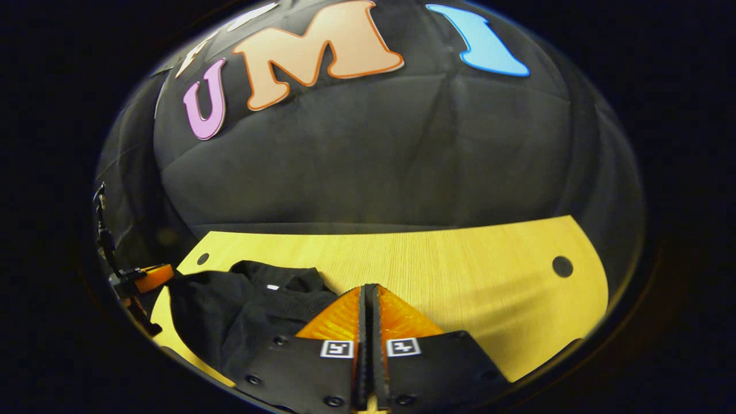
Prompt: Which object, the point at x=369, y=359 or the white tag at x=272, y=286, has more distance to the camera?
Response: the white tag at x=272, y=286

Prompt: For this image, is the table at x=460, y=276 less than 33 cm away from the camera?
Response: yep

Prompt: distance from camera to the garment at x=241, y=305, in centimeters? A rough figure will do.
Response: 24 cm

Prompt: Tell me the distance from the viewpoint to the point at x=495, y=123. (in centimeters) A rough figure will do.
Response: 24 cm

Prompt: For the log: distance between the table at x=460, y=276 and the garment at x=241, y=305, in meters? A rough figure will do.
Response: 0.34 m

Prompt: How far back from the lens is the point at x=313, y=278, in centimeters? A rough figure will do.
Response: 27 cm

